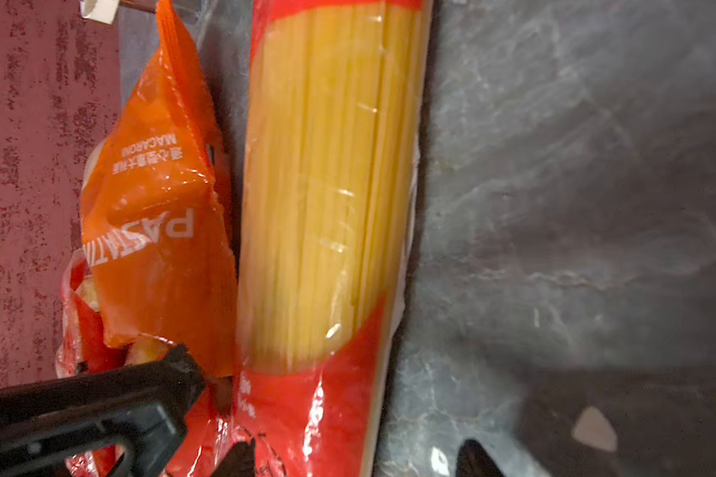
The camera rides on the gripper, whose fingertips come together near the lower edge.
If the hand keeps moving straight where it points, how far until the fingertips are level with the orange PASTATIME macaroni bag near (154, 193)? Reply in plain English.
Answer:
The axial distance from the jaws to the orange PASTATIME macaroni bag near (154, 193) is 14.4 cm.
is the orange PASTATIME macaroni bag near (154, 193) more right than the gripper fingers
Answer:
no
